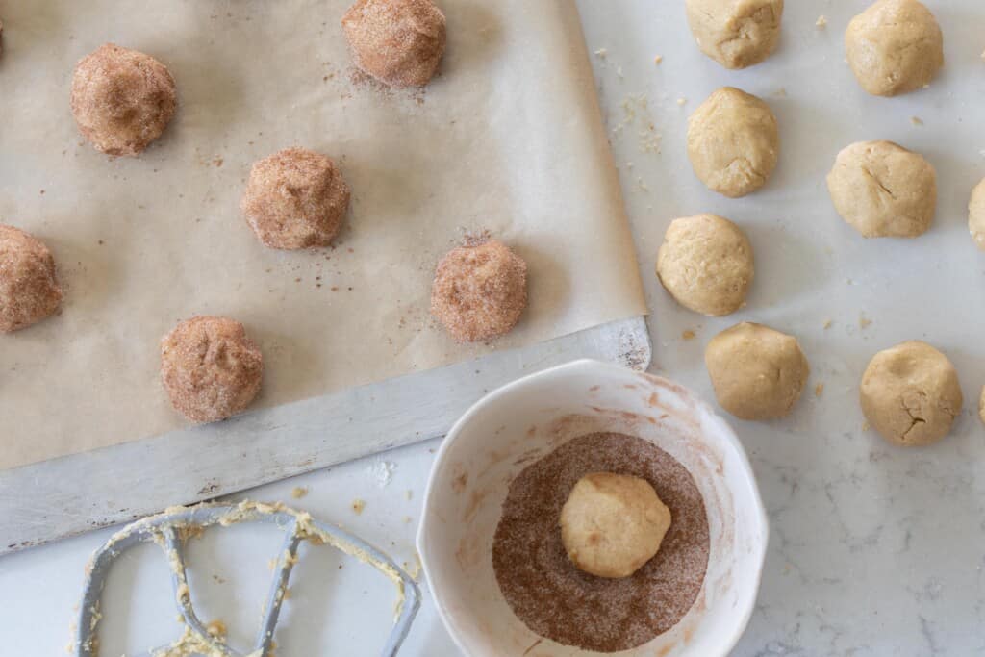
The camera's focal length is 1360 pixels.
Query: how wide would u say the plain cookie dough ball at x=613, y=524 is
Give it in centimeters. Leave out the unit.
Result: 3.9
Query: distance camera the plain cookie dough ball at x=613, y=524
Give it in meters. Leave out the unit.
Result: 0.495
